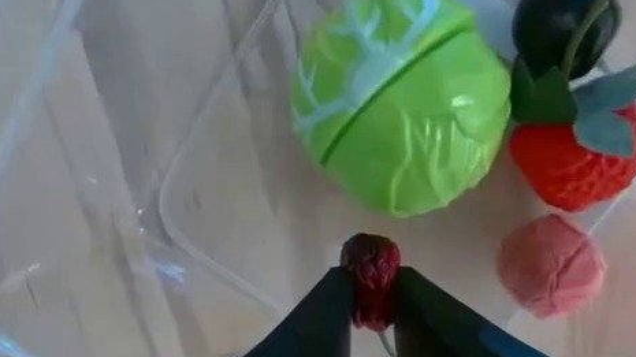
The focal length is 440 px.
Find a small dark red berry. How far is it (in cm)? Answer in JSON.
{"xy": [369, 260], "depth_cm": 10.0}
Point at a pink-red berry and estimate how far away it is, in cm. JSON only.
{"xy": [551, 264], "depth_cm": 12.6}
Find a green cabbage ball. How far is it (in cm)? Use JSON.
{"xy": [401, 93], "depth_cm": 9.1}
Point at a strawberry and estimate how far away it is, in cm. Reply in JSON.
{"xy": [572, 148], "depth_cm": 10.5}
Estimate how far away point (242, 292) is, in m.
0.156
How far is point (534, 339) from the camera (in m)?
0.153
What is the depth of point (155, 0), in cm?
13.5
